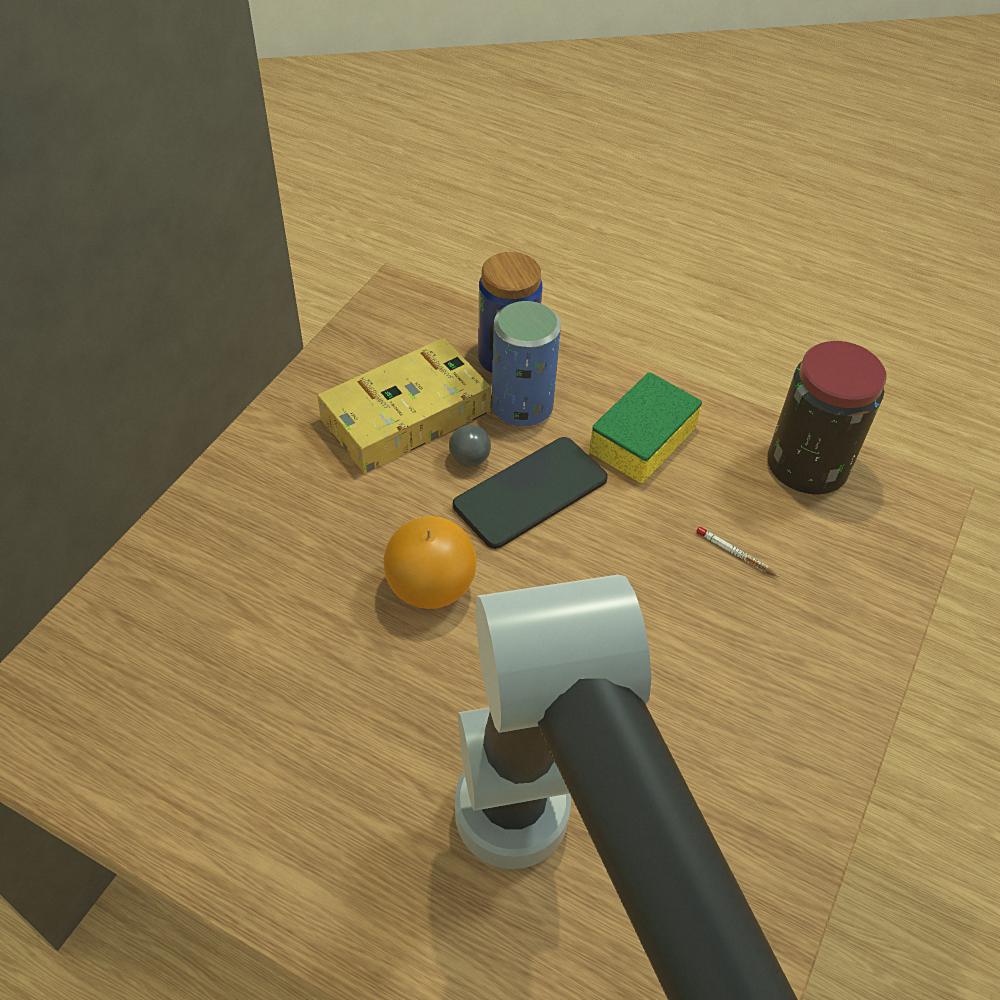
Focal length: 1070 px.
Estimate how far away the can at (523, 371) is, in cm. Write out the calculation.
True size ~ 13.1 cm
Edge pixels: (520, 426), (529, 301)
Size in pixels = sqrt((529 - 520)**2 + (426 - 301)**2) = 125 px
Distance from the camera = focal length * true size / size in pixels = 1070 * 13.1 / 125 = 112.1 cm
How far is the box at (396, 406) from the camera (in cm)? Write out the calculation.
True size ~ 16.2 cm
Edge pixels: (335, 437), (474, 369)
Size in pixels = sqrt((474 - 335)**2 + (437 - 369)**2) = 155 px
Distance from the camera = focal length * true size / size in pixels = 1070 * 16.2 / 155 = 111.8 cm
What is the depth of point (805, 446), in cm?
102.8
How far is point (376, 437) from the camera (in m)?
1.060
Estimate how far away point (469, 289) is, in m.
2.505
